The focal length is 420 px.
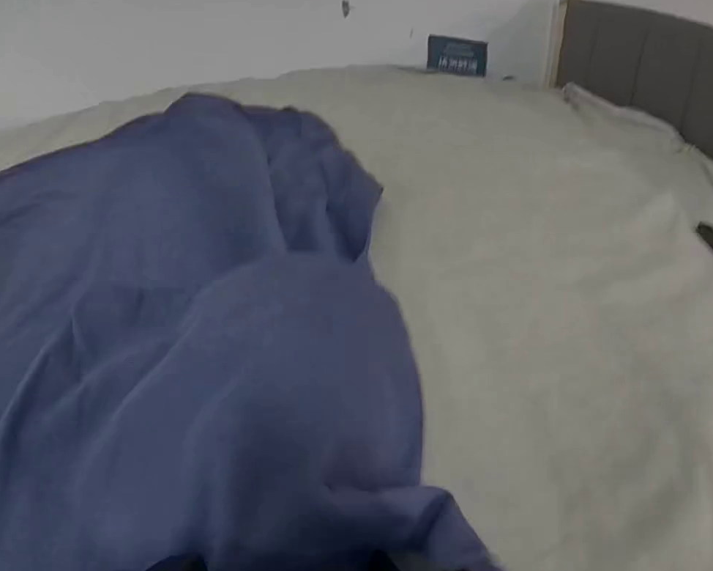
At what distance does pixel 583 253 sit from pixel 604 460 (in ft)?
0.57

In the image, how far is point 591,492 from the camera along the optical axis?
13.3cm

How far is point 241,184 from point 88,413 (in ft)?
0.56

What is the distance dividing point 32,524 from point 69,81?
112.4cm

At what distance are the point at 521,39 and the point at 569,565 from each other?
4.300ft

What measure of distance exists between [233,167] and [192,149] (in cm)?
5.2

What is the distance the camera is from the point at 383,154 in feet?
1.27

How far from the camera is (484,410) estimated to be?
0.16 metres

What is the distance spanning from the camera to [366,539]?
13.6 centimetres

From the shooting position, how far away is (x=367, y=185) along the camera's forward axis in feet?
0.94

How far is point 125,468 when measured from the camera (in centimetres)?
15.1

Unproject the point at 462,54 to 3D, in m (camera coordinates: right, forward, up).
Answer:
(0.304, 1.054, 0.649)

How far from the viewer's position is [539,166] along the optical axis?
0.41m

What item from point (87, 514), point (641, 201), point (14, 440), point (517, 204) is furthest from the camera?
point (641, 201)

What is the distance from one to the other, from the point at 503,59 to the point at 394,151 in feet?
3.13

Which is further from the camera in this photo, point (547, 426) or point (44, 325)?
point (44, 325)

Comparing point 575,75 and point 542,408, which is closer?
point 542,408

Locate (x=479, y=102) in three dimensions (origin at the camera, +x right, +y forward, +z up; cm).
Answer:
(20.3, 63.4, 30.0)

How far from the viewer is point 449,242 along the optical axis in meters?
0.27

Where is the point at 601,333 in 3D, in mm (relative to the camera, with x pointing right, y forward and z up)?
(139, 212, -20)

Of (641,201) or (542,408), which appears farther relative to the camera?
(641,201)

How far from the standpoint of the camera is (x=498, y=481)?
0.14m

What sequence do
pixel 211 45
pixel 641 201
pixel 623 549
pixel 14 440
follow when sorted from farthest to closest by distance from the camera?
pixel 211 45, pixel 641 201, pixel 14 440, pixel 623 549
